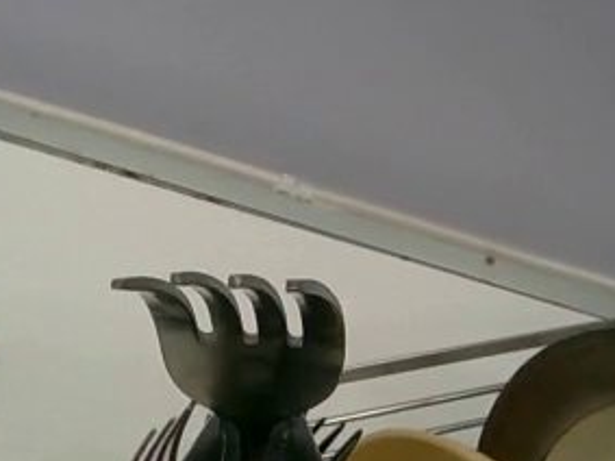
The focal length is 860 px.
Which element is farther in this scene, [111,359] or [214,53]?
[214,53]

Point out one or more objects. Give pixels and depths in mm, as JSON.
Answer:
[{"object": "dark fork", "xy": [240, 349], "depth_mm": 129}]

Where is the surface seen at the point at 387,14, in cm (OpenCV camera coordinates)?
(4.4, -11.7, 48.3)

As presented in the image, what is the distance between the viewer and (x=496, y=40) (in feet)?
1.57

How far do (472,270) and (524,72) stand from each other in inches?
5.68

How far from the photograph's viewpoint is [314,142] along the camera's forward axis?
569 millimetres

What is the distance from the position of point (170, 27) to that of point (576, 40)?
0.23 m

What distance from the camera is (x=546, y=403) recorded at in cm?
33.1

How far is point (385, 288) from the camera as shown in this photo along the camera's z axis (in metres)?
0.54

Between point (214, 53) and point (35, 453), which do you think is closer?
point (35, 453)

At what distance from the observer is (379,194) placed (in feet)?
1.93

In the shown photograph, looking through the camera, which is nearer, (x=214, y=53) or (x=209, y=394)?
(x=209, y=394)

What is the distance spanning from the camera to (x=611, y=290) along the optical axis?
583 millimetres

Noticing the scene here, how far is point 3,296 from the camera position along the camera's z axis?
0.49m

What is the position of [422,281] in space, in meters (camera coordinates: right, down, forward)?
(0.073, 0.033, 0.550)

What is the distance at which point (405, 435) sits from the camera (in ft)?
0.92

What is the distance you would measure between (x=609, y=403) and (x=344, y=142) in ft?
0.96
